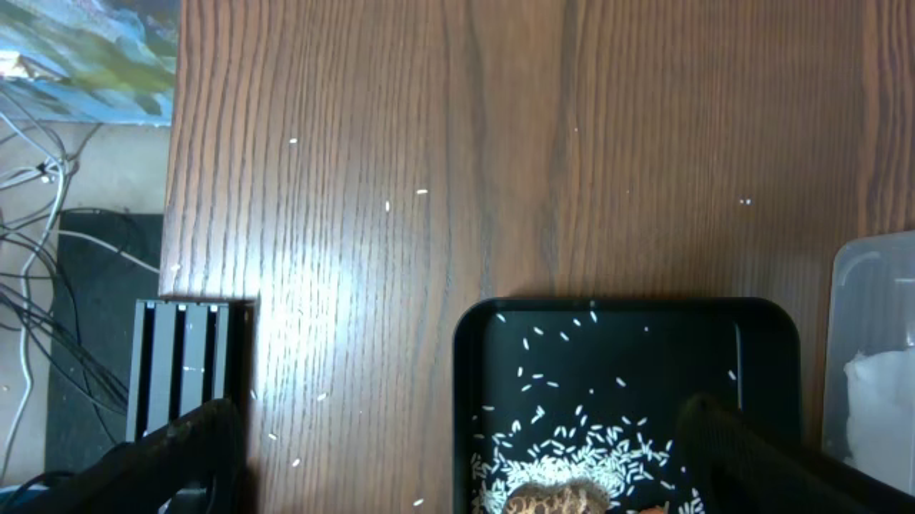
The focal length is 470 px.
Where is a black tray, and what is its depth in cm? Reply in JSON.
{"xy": [672, 344], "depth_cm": 28.7}
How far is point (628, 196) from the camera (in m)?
0.294
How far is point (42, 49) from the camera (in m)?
0.789
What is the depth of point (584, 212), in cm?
29.5
